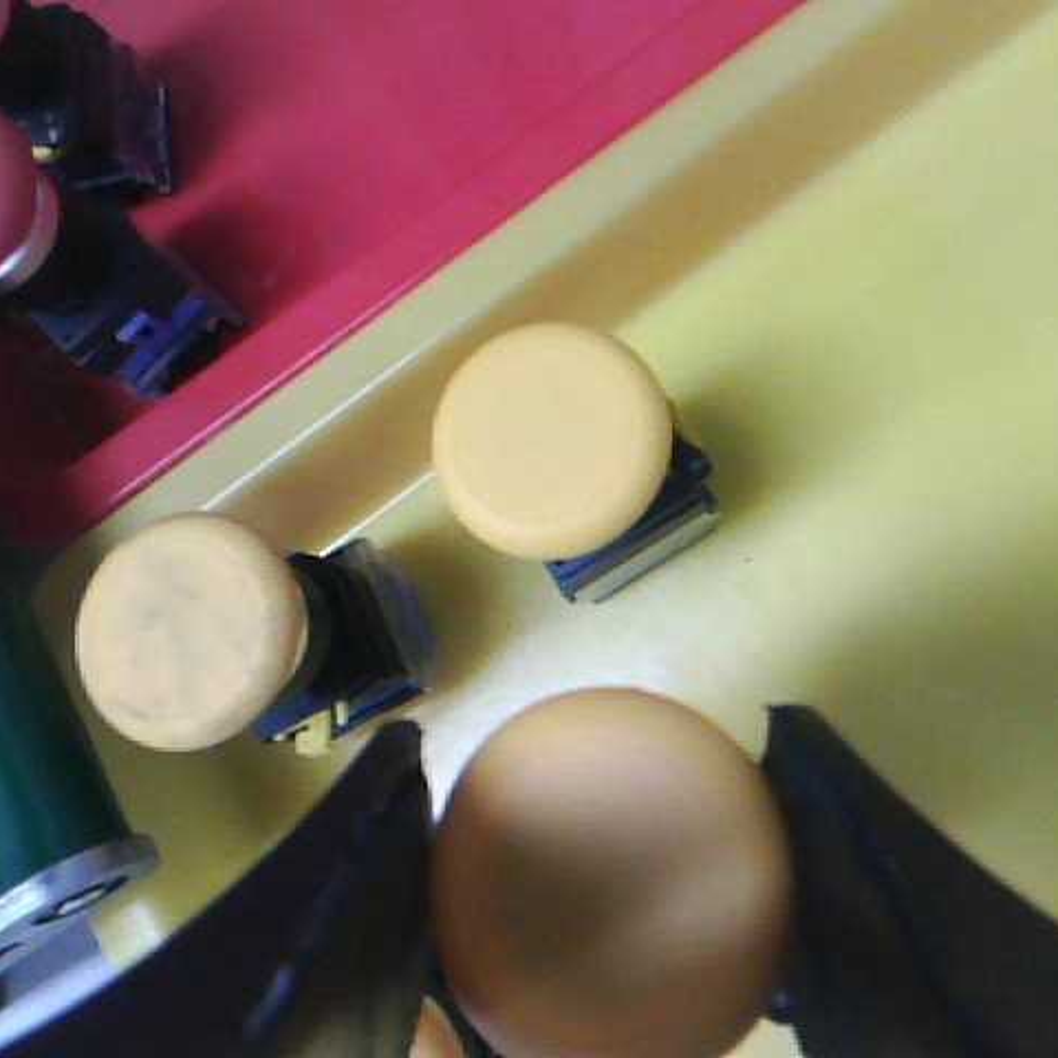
The width of the yellow cap located at column 554, row 424 is 0.038 m.
Measured in 3D, the distance from the yellow tray located at column 951, row 265 to the yellow cap located at column 554, row 424 is 0.117 m.
